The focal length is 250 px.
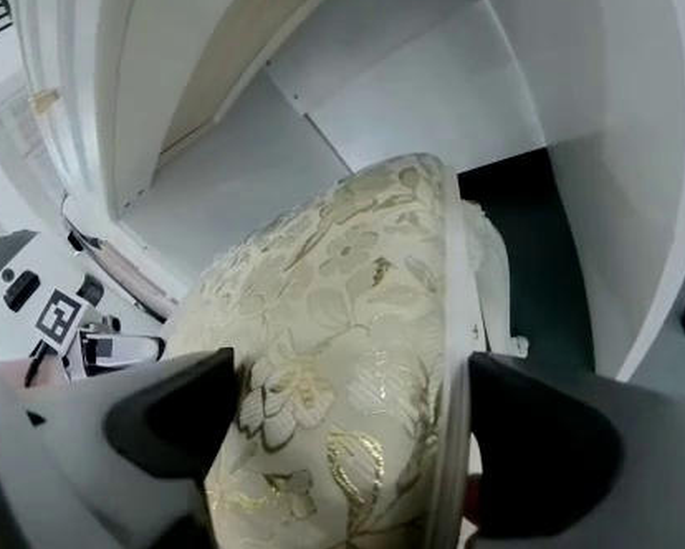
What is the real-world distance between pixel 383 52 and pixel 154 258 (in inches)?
27.50

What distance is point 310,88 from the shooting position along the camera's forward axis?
611mm

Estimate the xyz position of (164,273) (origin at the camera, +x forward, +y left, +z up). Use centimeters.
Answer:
(46.7, 37.4, -0.8)

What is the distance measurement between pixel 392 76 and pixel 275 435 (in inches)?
28.42

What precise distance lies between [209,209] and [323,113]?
1.501 feet

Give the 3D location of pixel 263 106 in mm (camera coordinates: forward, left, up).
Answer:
(598, 230, 472)

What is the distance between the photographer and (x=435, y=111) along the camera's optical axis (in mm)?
560

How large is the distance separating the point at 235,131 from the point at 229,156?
7.7cm

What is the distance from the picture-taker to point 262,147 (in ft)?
1.960

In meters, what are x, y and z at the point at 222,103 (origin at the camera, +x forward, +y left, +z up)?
(0.439, 0.268, 0.367)

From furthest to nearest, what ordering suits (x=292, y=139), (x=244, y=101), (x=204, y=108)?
(x=292, y=139)
(x=244, y=101)
(x=204, y=108)

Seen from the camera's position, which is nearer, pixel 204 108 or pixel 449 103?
pixel 204 108

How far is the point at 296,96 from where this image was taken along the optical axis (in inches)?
25.06

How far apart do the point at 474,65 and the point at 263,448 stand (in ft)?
2.402

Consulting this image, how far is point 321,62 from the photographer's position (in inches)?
21.09

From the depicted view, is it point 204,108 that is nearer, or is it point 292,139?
point 204,108

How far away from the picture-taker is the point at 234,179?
540 mm

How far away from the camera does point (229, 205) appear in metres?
0.529

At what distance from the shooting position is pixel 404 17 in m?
0.376

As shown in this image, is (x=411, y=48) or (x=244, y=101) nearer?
(x=411, y=48)

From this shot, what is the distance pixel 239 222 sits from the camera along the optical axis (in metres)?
0.545

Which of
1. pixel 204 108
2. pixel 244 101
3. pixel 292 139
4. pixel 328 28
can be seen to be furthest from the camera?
pixel 292 139

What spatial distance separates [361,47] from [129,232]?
26.42 inches
